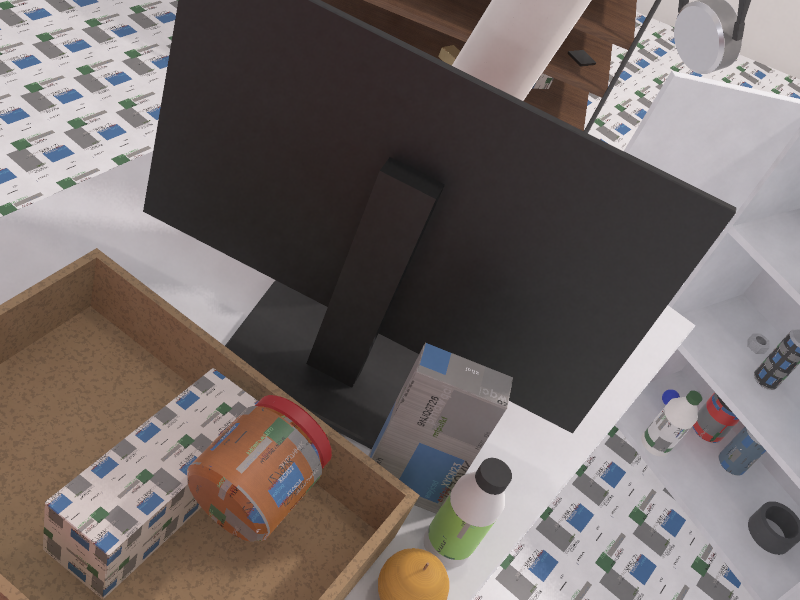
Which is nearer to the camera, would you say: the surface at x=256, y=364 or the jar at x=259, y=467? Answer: jar at x=259, y=467
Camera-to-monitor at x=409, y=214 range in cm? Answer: 85.9
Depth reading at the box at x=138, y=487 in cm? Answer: 79.4
